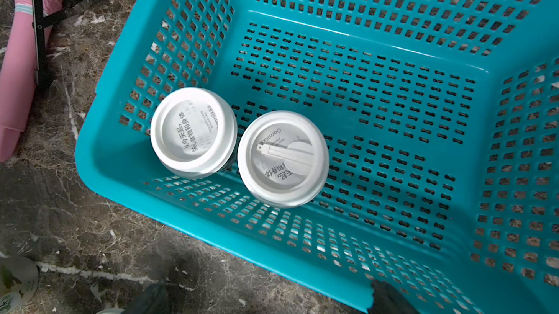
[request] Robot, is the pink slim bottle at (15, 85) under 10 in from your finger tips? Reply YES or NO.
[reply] NO.
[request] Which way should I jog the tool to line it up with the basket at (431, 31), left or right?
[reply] Right.
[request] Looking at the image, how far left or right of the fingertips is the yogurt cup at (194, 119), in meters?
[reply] 0.063 m to the left.
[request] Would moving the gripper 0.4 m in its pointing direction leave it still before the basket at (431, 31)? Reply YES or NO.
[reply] NO.
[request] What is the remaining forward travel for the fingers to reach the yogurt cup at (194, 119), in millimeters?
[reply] About 144 mm.
